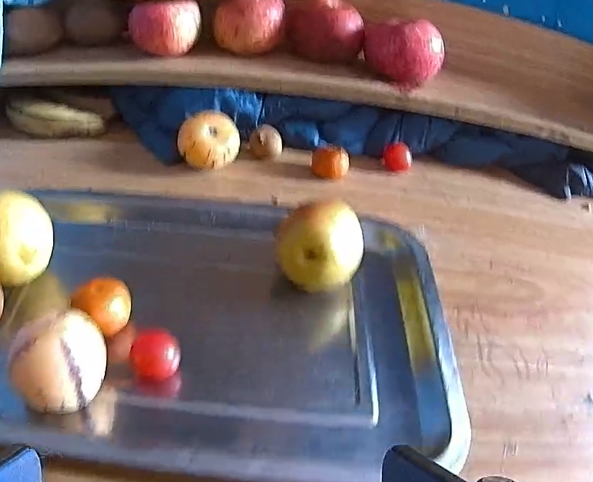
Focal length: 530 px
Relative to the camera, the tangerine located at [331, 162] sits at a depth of 43 centimeters.
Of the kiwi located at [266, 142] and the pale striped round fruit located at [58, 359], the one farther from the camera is the kiwi.
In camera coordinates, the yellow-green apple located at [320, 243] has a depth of 30 centimeters.
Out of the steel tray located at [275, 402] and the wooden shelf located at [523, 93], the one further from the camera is the wooden shelf.
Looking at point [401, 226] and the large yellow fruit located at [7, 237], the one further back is point [401, 226].
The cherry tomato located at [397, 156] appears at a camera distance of 45 centimeters.
